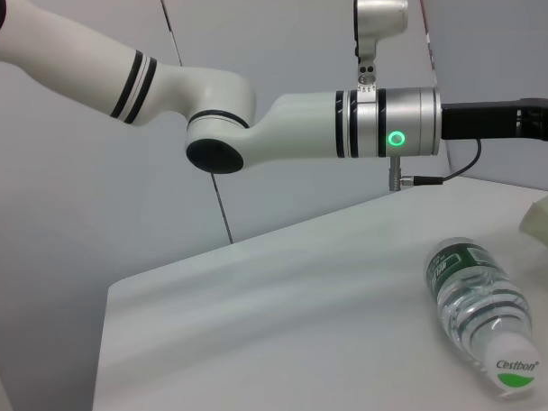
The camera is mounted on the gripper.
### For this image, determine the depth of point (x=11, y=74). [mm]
770 millimeters.

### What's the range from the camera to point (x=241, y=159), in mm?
472 millimeters.

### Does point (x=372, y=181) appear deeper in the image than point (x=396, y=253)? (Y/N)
Y.

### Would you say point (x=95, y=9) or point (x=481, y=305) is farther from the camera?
Point (x=95, y=9).

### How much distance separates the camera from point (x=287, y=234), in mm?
847 millimeters.

